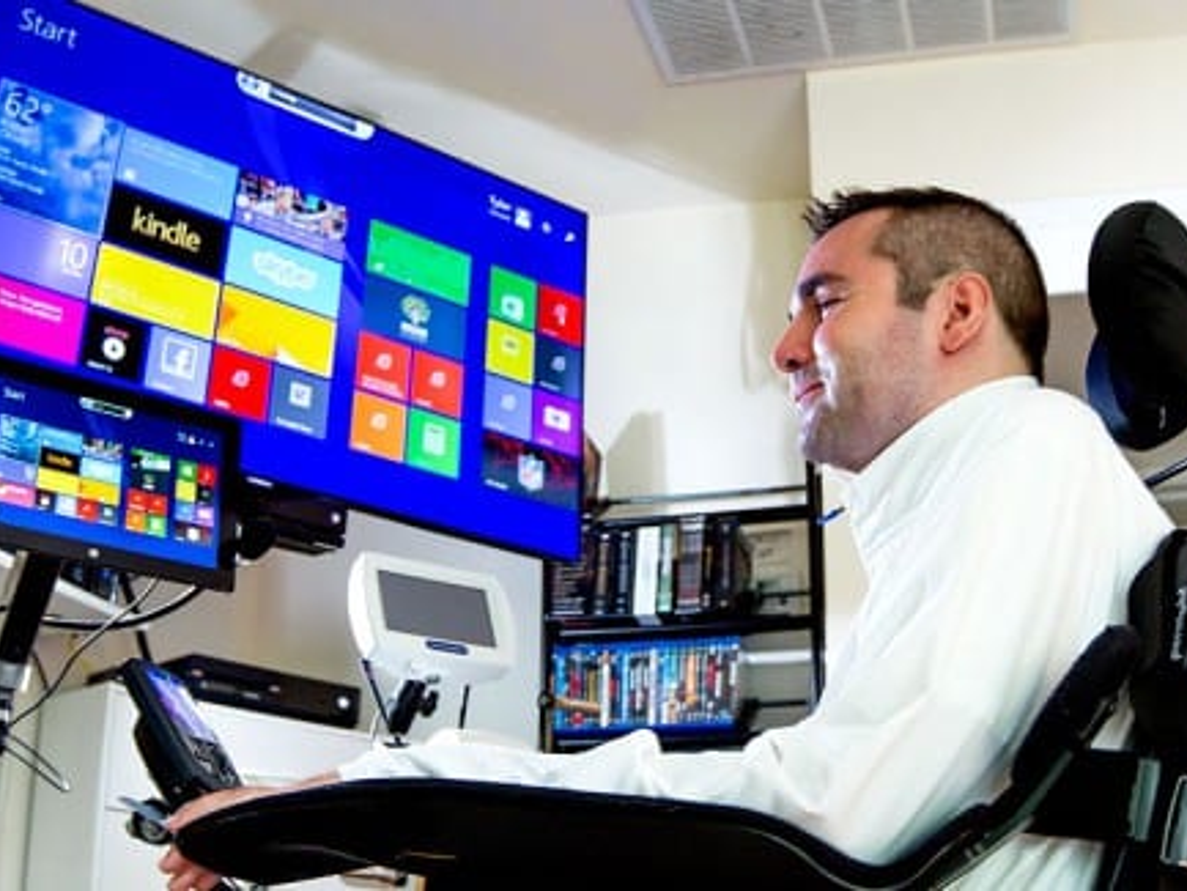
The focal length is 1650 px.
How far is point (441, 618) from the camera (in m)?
2.775
